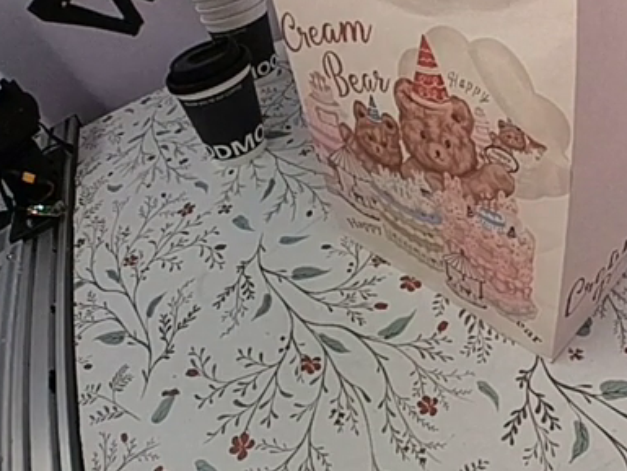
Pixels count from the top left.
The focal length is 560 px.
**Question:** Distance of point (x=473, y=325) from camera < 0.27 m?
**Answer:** no

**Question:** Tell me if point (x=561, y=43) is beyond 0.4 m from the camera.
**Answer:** no

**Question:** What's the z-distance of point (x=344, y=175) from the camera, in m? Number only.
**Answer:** 0.400

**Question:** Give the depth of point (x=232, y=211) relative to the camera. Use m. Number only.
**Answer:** 0.528

